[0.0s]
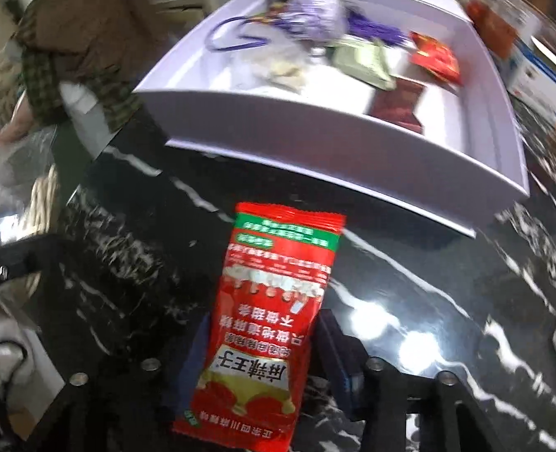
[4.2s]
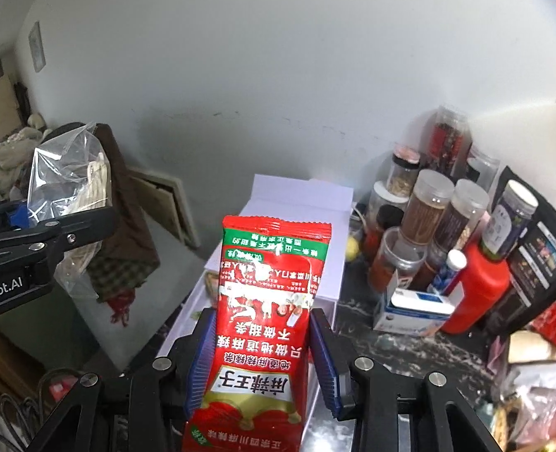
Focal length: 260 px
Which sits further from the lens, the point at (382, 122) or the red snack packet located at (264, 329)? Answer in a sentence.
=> Comparing how far the red snack packet located at (264, 329) and the point at (382, 122) are from the camera, the farther is the point at (382, 122).
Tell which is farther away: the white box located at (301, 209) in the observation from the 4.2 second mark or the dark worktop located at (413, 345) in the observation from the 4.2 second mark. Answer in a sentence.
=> Depth comparison of the white box located at (301, 209) in the observation from the 4.2 second mark and the dark worktop located at (413, 345) in the observation from the 4.2 second mark: the farther is the white box.
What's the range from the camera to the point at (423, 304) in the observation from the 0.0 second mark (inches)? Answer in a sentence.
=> Seen from the camera, the point at (423, 304) in the observation from the 0.0 second mark lies at a depth of 4.4 inches.
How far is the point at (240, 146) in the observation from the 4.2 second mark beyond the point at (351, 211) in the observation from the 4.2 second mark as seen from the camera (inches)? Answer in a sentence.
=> The range offset of the point at (240, 146) in the observation from the 4.2 second mark beyond the point at (351, 211) in the observation from the 4.2 second mark is 4.8 inches.
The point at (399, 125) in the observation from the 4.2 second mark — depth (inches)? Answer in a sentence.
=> The camera is separated from the point at (399, 125) in the observation from the 4.2 second mark by 17.2 inches.
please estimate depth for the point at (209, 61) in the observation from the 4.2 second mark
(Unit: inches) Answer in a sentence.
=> The distance from the camera to the point at (209, 61) in the observation from the 4.2 second mark is 21.1 inches.
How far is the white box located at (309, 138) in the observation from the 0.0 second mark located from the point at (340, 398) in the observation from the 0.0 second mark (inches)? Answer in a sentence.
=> As the crow flies, the white box located at (309, 138) in the observation from the 0.0 second mark to the point at (340, 398) in the observation from the 0.0 second mark is 4.1 inches.
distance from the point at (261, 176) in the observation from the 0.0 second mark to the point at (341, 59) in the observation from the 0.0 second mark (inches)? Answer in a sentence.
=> The point at (261, 176) in the observation from the 0.0 second mark and the point at (341, 59) in the observation from the 0.0 second mark are 4.7 inches apart.
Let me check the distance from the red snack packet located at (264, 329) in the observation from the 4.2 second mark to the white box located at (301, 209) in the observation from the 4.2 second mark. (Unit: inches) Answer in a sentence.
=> A straight line from the red snack packet located at (264, 329) in the observation from the 4.2 second mark to the white box located at (301, 209) in the observation from the 4.2 second mark would be 17.2 inches long.
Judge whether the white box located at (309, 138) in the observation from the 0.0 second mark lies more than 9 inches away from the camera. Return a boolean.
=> false
